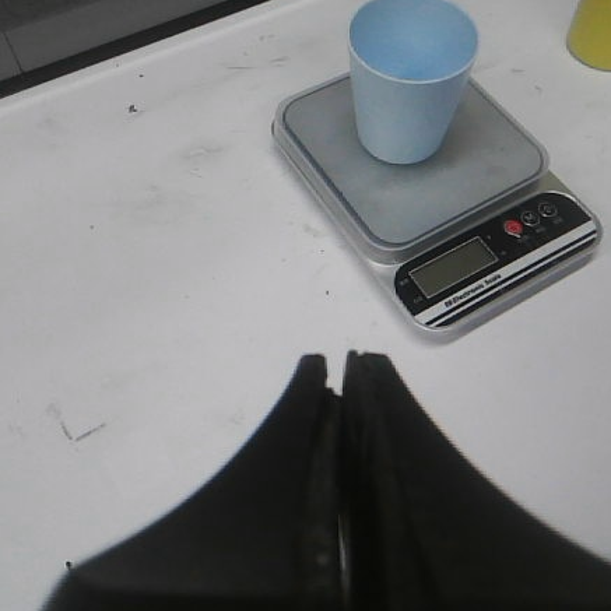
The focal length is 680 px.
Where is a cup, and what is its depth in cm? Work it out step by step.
Pixel: (413, 41)
Opposite edges: (351, 78), (467, 78)
Size in the image = 467 - 351 = 116 px
Physical size ≈ 6.5 cm
Depth = focal length · physical size / size in the image = 680 · 6.5 / 116 = 38.1 cm
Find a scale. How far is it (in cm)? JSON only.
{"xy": [463, 231], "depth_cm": 43.2}
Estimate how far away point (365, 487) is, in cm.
8.6
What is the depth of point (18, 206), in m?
0.46
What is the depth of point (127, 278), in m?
0.43
